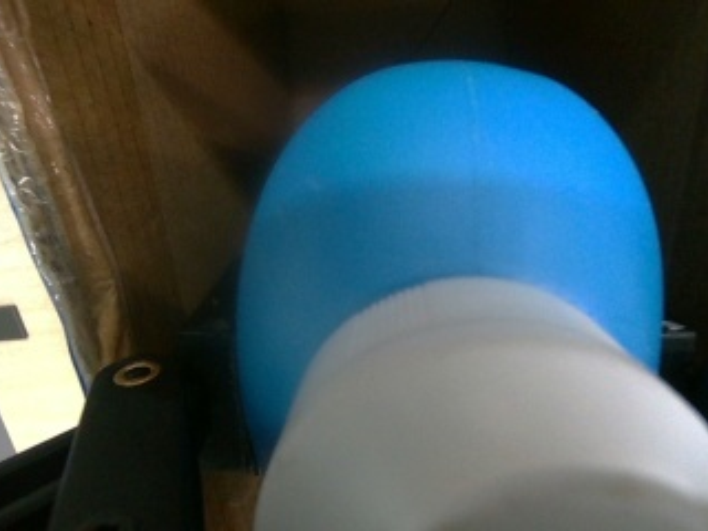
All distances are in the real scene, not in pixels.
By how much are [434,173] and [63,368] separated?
0.963 ft

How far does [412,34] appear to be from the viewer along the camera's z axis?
228 millimetres

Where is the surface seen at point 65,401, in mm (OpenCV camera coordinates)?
(-175, 82, 293)

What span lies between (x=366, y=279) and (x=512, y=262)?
21 mm

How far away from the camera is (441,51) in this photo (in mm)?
230

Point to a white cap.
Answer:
(498, 417)

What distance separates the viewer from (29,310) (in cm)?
27.4

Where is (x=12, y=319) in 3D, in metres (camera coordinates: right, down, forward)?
(-0.195, 0.031, 0.277)

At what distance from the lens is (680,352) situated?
8.0cm

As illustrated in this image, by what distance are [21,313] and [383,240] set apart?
0.28 meters

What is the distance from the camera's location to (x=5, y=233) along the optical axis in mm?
258

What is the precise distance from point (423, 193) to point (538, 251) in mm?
19

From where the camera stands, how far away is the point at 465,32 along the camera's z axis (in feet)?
0.74

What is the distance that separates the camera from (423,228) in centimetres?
6.8

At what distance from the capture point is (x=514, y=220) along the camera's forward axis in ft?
0.23

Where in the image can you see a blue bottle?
[461, 209]
